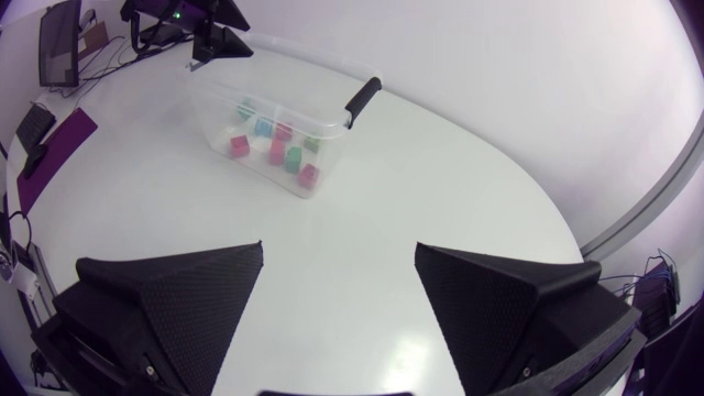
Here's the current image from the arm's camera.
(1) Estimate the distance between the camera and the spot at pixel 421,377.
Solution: 25.7 centimeters
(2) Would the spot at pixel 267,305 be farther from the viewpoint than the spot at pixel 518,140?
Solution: no
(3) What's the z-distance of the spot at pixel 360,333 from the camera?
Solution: 29.0 centimeters
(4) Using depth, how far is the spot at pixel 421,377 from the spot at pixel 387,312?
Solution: 11.4 centimeters
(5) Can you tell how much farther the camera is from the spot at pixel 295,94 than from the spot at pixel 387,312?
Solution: 12.8 centimeters
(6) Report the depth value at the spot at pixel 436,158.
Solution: 52.8 centimeters
